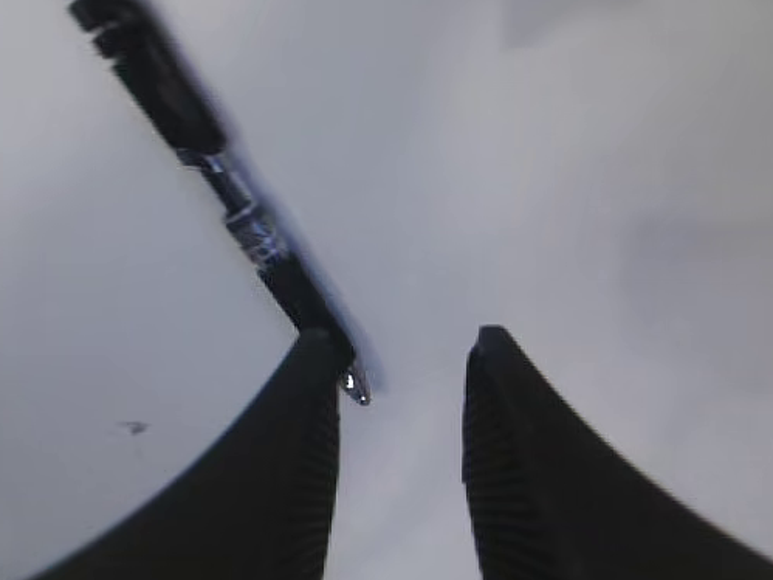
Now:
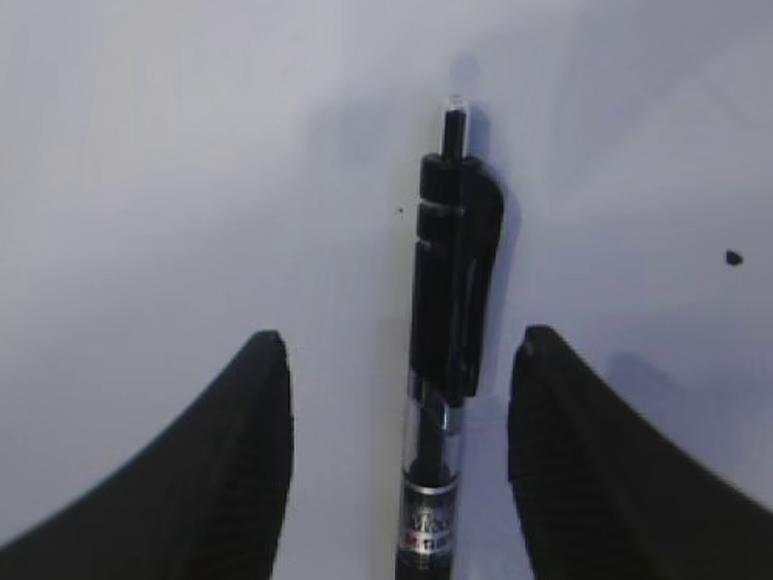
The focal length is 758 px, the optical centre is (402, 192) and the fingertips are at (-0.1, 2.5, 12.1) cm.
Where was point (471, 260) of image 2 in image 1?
[146, 50]
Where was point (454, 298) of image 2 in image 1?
[156, 84]
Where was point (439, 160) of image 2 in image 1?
[77, 1]
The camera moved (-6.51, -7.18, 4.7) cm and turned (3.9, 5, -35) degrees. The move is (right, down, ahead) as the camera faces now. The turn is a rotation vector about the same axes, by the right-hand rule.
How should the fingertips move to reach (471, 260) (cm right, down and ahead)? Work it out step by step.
In image 1: (146, 50)
Lens distortion: small
Corrected for the turn = (146, 50) rotated by (-3.9, -5, 35) degrees = (195, -45)
Shift in y = -45 − 260 = -305 px
Pixels from centre = -45 − 192 = -237 px
Depth = (focal length × move down − pixels from centre × move ahead) / shift = (758 × (-7.18) − (-237) × 4.7) / (-305) = (-5442.44 − (-1113.9)) / (-305) = -4328.54 / (-305) = 14.2 cm
Right of the camera = (x − centre x) × depth / focal length = (471 − 402) × 14.2 / 758 = 1.3 cm
Down from the camera = (y − centre y) × depth / focal length = (260 − 192) × 14.2 / 758 = 1.3 cm
Offset = (right, down, depth) − fingertips = (1.3, 1.3, 14.2) − (-0.1, 2.5, 12.1) = (1.4, -1.2, 2.1) cm
Is that point where the fingertips would close? no
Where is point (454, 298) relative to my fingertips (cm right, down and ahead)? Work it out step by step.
In image 1: (156, 84)
Lens distortion: small
Corrected for the turn = (156, 84) rotated by (-3.9, -5, 35) degrees = (183, -12)
Shift in y = -12 − 298 = -310 px
Pixels from centre = -12 − 192 = -204 px
Depth = (focal length × move down − pixels from centre × move ahead) / shift = (758 × (-7.18) − (-204) × 4.7) / (-310) = (-5442.44 − (-958.8)) / (-310) = -4483.64 / (-310) = 14.5 cm
Right of the camera = (x − centre x) × depth / focal length = (454 − 402) × 14.5 / 758 = 1.0 cm
Down from the camera = (y − centre y) × depth / focal length = (298 − 192) × 14.5 / 758 = 2.0 cm
Offset = (right, down, depth) − fingertips = (1.0, 2.0, 14.5) − (-0.1, 2.5, 12.1) = (1.1, -0.5, 2.4) cm
Is that point where the fingertips would close? no
